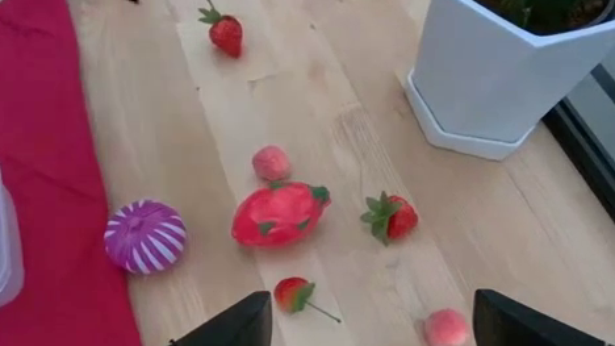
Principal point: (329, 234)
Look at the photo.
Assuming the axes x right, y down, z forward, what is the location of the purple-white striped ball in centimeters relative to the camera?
-12.7, -0.1, 29.4
